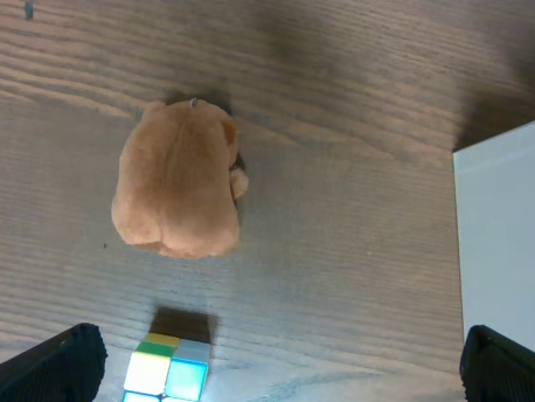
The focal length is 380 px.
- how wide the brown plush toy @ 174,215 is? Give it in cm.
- ~9.4 centimetres
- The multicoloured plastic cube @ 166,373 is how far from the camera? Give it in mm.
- ~252 millimetres
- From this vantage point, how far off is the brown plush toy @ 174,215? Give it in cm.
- ~22.8 centimetres
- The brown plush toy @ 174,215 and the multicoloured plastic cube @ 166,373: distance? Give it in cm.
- ~10.9 centimetres
